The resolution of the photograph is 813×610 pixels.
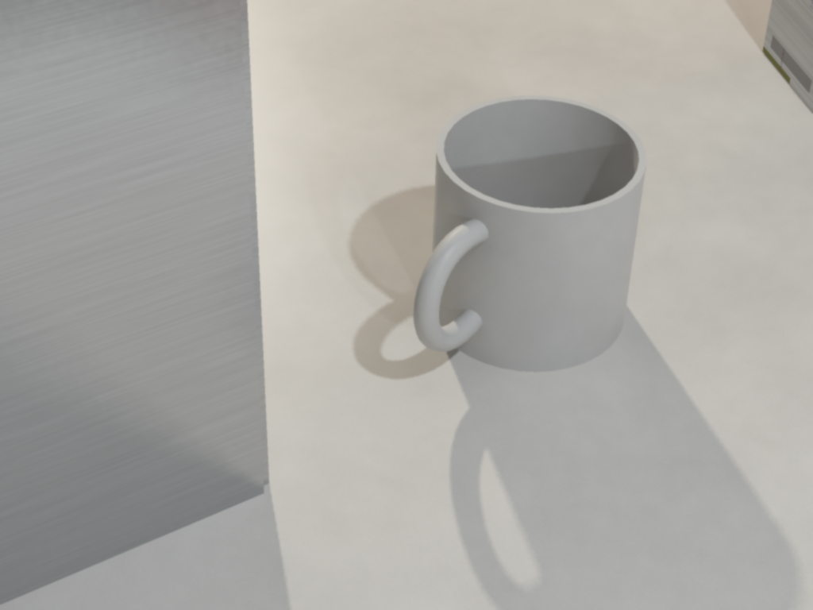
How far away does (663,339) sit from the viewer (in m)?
0.666

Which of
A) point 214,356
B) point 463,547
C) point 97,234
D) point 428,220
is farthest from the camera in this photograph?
point 428,220

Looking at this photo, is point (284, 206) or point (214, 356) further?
point (284, 206)

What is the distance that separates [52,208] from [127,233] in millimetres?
28

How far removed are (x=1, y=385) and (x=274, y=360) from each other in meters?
0.172

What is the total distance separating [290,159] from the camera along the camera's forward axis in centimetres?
76.4

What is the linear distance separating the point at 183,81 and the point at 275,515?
18.5cm

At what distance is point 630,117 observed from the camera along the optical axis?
80.0cm

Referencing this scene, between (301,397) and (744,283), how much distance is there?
206 mm

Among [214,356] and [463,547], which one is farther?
[463,547]

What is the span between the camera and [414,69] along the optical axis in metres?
0.831

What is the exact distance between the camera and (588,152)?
2.189ft

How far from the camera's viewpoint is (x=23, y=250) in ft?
1.543

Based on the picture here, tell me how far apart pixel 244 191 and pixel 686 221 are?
29.0 cm

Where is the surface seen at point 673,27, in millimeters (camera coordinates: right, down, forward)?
(146, -152, 871)

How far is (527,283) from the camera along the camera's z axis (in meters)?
0.620

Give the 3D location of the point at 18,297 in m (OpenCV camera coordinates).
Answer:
(-0.117, -0.002, 0.479)

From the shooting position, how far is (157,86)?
1.522 ft

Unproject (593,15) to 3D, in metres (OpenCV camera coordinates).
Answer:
(0.103, -0.160, 0.880)

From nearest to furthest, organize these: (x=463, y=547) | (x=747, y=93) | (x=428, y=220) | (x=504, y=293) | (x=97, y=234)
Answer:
(x=97, y=234) < (x=463, y=547) < (x=504, y=293) < (x=428, y=220) < (x=747, y=93)

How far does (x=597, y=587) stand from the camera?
561mm

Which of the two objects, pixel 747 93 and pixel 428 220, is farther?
pixel 747 93

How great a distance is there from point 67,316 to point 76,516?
86 millimetres
